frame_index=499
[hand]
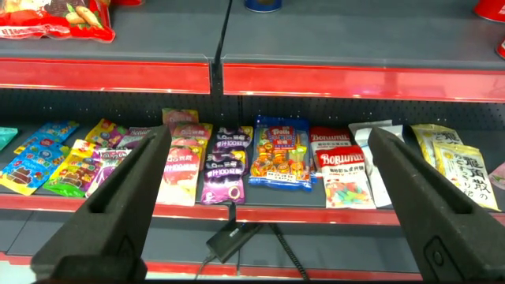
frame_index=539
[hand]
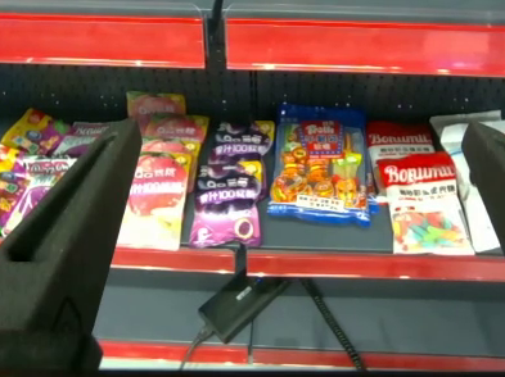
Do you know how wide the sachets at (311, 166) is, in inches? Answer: approx. 6.2 inches
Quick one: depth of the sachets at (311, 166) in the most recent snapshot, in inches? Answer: approx. 27.9 inches
